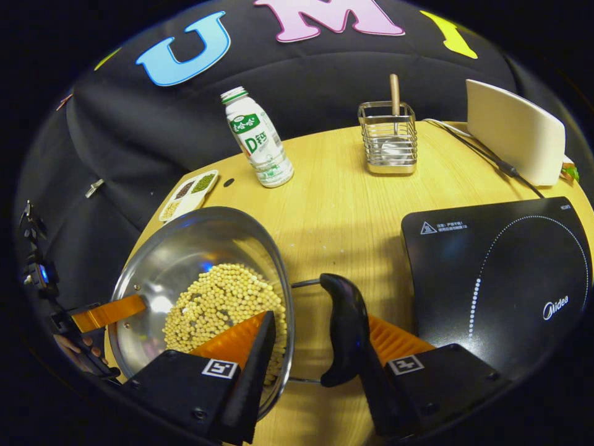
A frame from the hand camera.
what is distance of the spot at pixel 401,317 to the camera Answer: roughly 138 millimetres
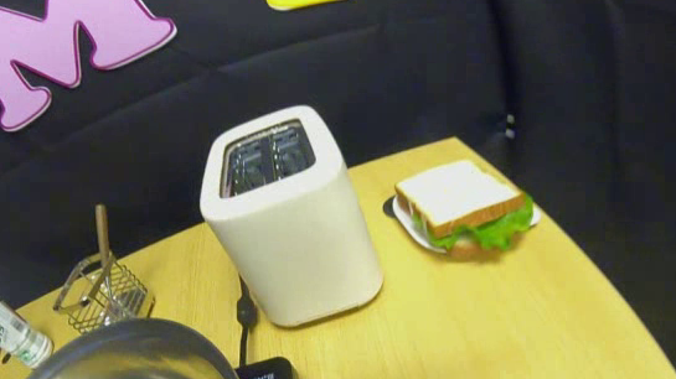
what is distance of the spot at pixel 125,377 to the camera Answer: roughly 265 millimetres
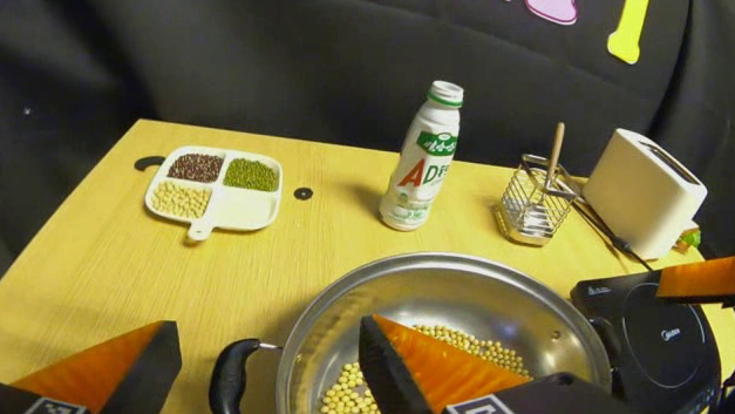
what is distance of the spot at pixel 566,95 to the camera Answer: roughly 778 millimetres
